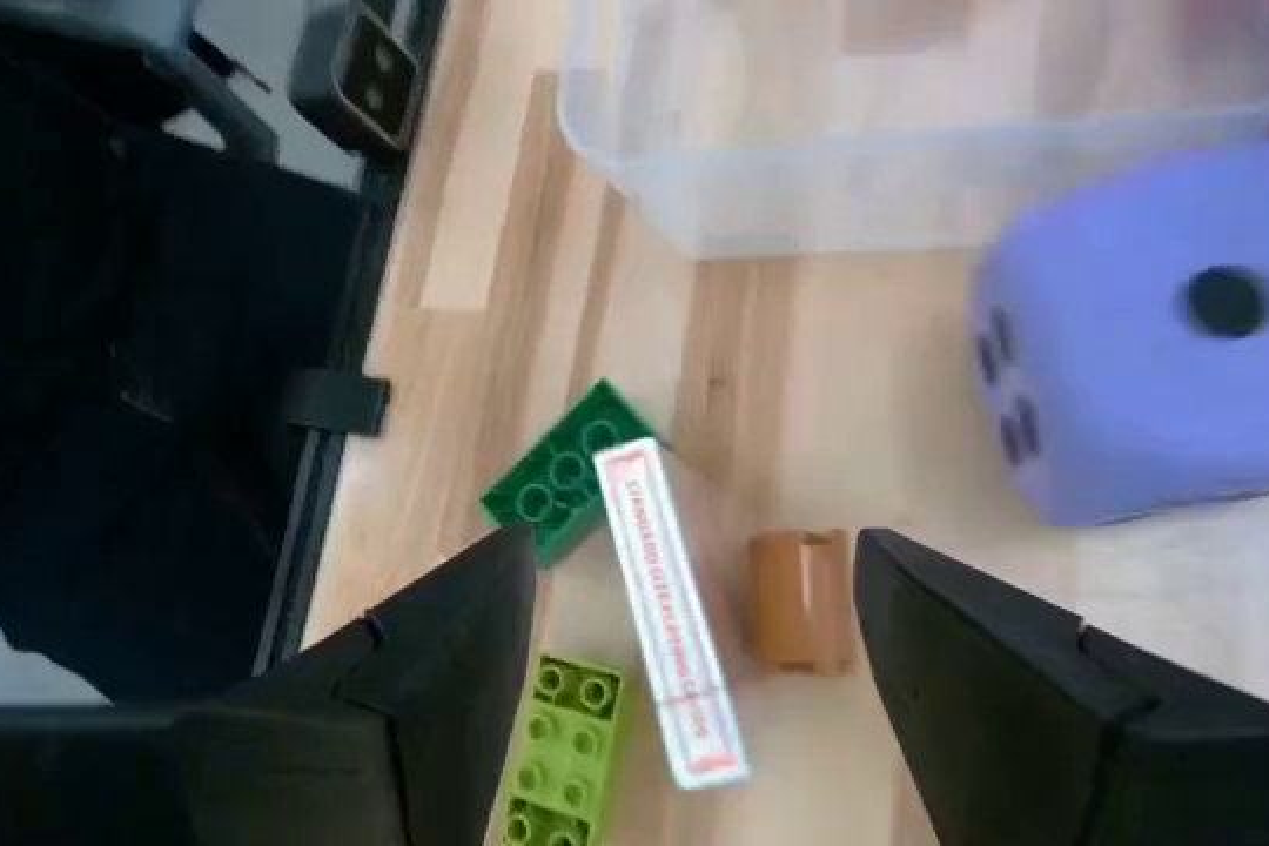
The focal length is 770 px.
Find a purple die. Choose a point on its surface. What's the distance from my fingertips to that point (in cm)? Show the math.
Where the fingertips would meet: at (700, 556), depth ≈ 10.9 cm
Purple die: at (1178, 353), depth ≈ 16.5 cm
Forward = object depth - fingertip depth = 16.5 - 10.9 = 5.6 cm
Right of the fingertips ≈ 10.9 cm
Down from the fingertips ≈ -3.4 cm
Distance = sqrt(forward^2 + right^2 + down^2) = sqrt(5.6^2 + 10.9^2 + (-3.4)^2) = 12.7 cm
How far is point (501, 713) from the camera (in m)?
0.09
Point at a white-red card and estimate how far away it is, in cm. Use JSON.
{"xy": [661, 616], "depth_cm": 20.1}
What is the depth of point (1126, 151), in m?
0.19
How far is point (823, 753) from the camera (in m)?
0.24
